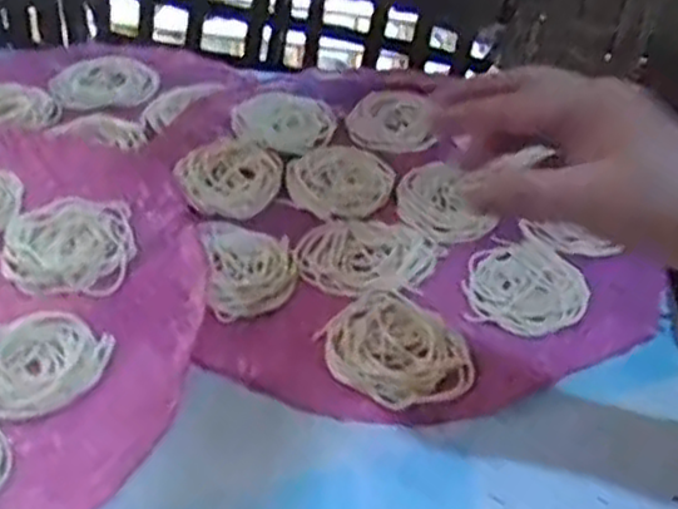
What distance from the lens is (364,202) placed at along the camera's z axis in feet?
1.993

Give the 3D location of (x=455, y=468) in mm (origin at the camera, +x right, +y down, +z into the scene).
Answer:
(56, 102, 442)

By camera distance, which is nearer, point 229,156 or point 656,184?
point 656,184

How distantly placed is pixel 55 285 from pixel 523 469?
0.897 ft

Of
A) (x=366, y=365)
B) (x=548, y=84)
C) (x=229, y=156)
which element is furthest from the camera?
(x=229, y=156)

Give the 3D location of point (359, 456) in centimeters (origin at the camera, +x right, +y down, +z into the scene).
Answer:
(1.0, 9.7, 44.4)

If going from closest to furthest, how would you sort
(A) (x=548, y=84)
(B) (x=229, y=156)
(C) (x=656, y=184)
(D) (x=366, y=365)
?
(C) (x=656, y=184)
(A) (x=548, y=84)
(D) (x=366, y=365)
(B) (x=229, y=156)

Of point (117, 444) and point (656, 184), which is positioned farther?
point (117, 444)

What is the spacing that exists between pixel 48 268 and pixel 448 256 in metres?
0.236

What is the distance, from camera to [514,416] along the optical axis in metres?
0.469

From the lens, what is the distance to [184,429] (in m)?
0.454

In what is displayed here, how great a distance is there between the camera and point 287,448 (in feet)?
1.475

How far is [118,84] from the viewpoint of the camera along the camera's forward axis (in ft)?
2.329

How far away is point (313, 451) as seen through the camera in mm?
447

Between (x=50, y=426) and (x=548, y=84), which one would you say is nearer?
(x=548, y=84)

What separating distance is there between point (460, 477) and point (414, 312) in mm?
110

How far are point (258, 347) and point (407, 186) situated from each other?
0.181 meters

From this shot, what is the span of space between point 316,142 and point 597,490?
0.323m

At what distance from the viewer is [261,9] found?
0.862 m

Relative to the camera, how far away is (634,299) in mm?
526

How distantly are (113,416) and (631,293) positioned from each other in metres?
0.293

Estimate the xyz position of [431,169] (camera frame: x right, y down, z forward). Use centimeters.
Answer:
(6.3, -5.7, 62.3)

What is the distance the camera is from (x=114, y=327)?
19.78 inches
